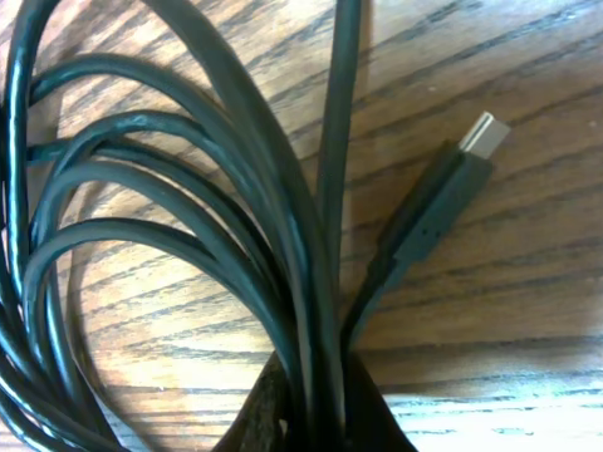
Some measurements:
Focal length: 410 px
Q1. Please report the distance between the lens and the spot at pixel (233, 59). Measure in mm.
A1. About 76 millimetres.

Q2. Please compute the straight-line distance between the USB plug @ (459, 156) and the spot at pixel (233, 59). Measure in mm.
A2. Estimated: 45 millimetres.

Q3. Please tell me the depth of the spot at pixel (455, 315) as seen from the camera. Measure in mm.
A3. I'd estimate 83 millimetres.

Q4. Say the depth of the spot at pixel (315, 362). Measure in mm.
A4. It's roughly 69 millimetres from the lens.

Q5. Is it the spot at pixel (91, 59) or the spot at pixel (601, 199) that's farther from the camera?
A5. Looks like the spot at pixel (91, 59).

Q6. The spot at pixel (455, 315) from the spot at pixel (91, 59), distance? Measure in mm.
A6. Close to 100 millimetres.

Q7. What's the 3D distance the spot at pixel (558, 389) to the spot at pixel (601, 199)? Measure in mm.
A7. approx 40 millimetres

